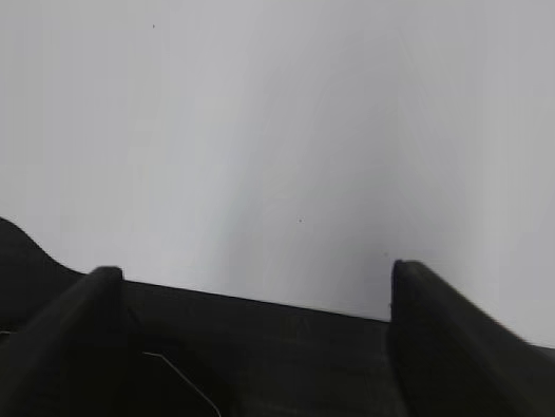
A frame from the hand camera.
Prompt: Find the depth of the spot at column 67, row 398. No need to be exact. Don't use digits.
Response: Nine centimetres.

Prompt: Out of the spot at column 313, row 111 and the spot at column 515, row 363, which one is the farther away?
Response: The spot at column 313, row 111.

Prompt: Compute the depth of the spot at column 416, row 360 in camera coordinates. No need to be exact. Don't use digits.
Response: Eleven centimetres.

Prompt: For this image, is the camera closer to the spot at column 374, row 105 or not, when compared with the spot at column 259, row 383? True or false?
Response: True.

